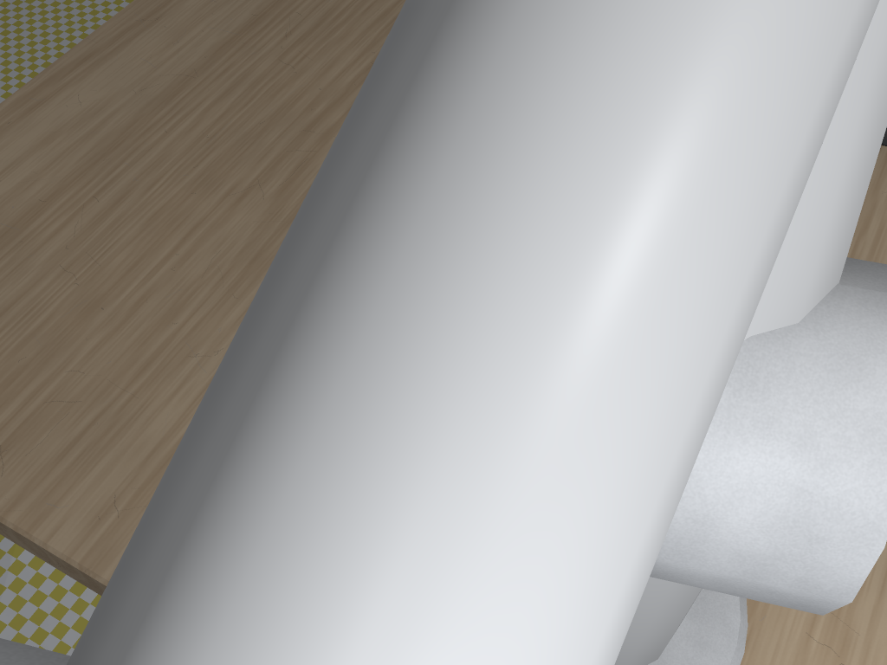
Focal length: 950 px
Measured from the camera, the surface at <719, 604> is 0.377 m away.
distance from the surface at <456, 238> to the surface at <719, 604> is roughly 0.300 m
Of the surface at <17, 198> and the surface at <714, 642>, the more remote from the camera is the surface at <17, 198>.
